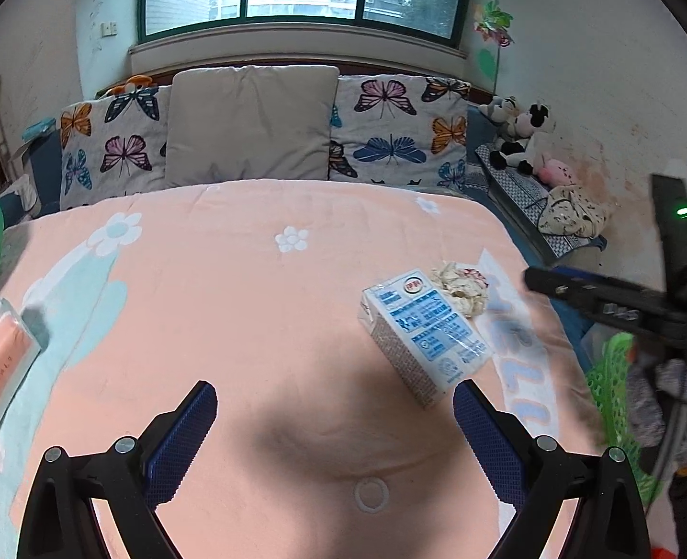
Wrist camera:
(1) Find the depth of point x=372, y=64.
Solution: 118.2 centimeters.
(2) Check whether the distance from the camera to point x=129, y=365 is below 10 centimeters.
Solution: No.
(3) From this vantage point, how far off is point x=381, y=301?
Solution: 23.9 centimeters.
(4) Could you estimate how far point x=351, y=457 is from the camera?
Solution: 18.8 centimeters.
(5) How far from the camera would you say point x=241, y=525 is?
Solution: 13.9 centimeters.
(6) Estimate the distance that separates point x=351, y=457 and point x=91, y=293.
Solution: 32.7 centimeters.
